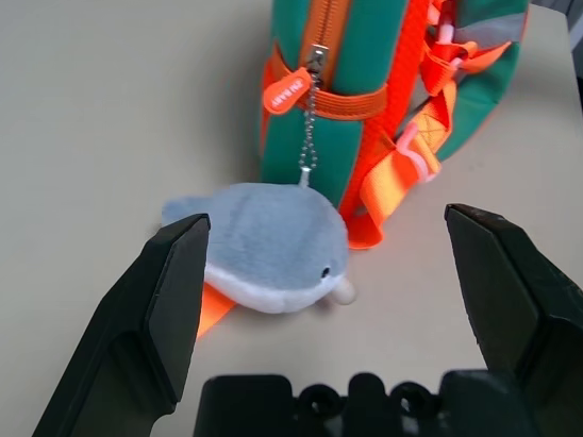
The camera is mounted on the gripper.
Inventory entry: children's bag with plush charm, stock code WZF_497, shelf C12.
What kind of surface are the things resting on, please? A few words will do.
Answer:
A plain, light grey surface.
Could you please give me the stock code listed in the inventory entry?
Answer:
The stock code listed is WZF_497.
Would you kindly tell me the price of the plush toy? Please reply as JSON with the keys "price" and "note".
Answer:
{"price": null, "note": "The price can't be told from the photo."}
Are the camera and the small orange tag located at (286,90) more than 460 mm apart?
Answer:
No
Distance from camera to pixel (294,248): does it exceed 400 mm?
Answer:
No
how far pixel (294,248) from pixel (480,189)
Measure in millimetres.
Answer:
Around 196 mm.
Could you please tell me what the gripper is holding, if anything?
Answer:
The gripper's jaws are open and it doesn't appear to be holding anything.
